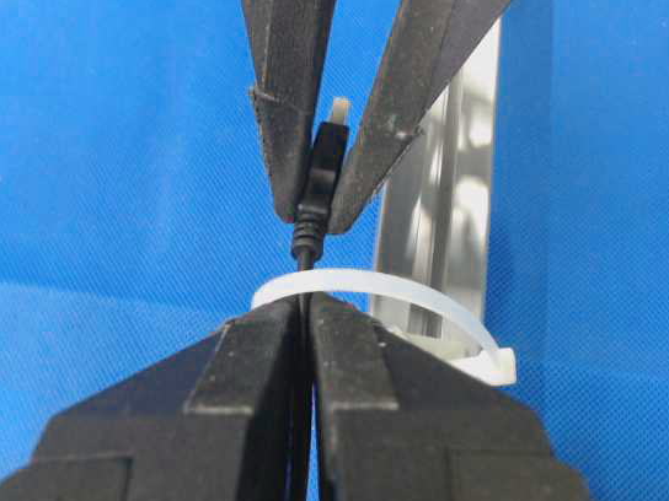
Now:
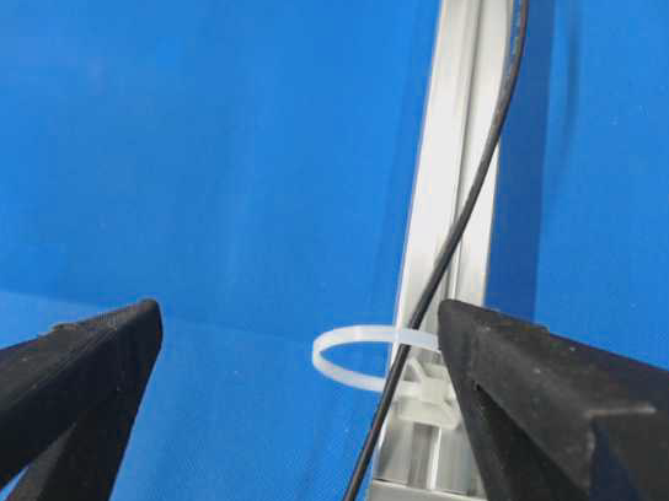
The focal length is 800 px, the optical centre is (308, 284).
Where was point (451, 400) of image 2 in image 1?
hidden
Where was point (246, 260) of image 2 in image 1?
[174, 217]
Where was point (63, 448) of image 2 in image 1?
on the gripper
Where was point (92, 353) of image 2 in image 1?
on the gripper
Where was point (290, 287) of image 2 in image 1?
[230, 248]
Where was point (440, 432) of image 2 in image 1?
hidden
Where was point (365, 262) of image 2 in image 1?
hidden
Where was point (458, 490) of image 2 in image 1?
hidden
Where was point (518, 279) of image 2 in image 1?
[513, 229]
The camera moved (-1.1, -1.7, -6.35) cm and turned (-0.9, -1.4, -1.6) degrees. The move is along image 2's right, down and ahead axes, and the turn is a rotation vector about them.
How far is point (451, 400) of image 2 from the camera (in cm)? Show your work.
Match in image 1: hidden, so can't triangulate
Depth by eye ≈ 25.7 cm
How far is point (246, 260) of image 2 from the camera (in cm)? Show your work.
Match in image 1: (174, 217)
Lens distortion: small
Without the rotation = (174, 217) rotated by (0.9, 1.4, 1.6) degrees = (196, 201)
Parallax in y = 201 - 260 = -59 px
Pixels from centre = 201 - 284 = -83 px
Depth = (focal length · move down - pixels from centre · move ahead) / parallax = (800 · (-1.7) - (-83) · (-6.35)) / (-59) = (-1360 - 527.05) / (-59) = -1887.05 / (-59) = 32.0 cm
